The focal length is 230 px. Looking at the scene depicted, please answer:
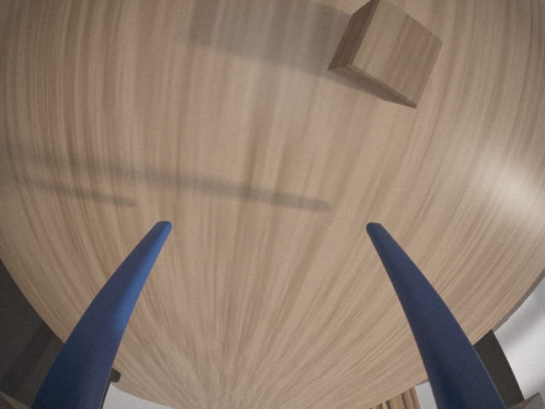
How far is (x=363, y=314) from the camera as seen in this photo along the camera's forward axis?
0.15m

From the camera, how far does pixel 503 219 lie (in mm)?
106

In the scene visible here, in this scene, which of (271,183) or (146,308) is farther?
(146,308)

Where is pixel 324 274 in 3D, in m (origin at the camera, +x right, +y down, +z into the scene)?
(0.030, 0.040, 0.124)

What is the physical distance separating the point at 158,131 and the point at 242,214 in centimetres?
5.2

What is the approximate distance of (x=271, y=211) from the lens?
0.10m

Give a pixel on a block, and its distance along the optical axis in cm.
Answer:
(387,53), 4.8 cm

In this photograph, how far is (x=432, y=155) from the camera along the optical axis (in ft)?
0.29

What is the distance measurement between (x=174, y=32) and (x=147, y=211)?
83mm

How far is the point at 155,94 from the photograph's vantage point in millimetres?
76

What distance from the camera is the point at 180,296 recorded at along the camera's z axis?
13.7 cm

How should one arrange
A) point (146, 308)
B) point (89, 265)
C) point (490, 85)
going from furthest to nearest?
1. point (146, 308)
2. point (89, 265)
3. point (490, 85)

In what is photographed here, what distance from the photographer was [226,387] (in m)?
0.25

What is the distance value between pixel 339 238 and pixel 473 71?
109mm

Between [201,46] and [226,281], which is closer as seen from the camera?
[201,46]

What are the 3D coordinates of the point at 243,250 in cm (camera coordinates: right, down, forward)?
(-1.5, 2.4, 11.5)

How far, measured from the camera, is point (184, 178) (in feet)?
0.31

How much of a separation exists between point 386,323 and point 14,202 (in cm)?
32.7
